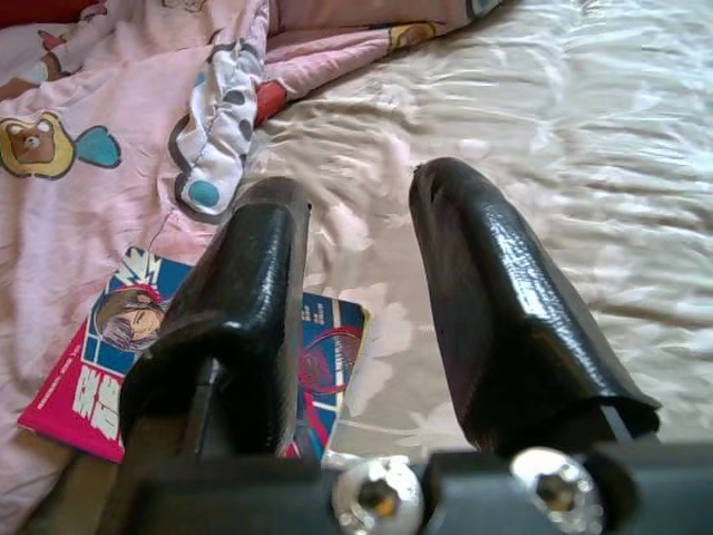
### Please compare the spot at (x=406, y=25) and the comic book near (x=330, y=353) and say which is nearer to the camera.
the comic book near (x=330, y=353)

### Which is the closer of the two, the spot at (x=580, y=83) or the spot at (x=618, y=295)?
the spot at (x=618, y=295)

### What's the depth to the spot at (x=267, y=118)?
approximately 49.5 cm

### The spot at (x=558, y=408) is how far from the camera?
approximately 7.3 cm

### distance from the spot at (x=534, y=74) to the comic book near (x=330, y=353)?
approximately 39.8 cm

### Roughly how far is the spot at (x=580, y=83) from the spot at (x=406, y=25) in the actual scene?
approximately 21.6 cm

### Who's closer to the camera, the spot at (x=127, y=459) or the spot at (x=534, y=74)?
the spot at (x=127, y=459)

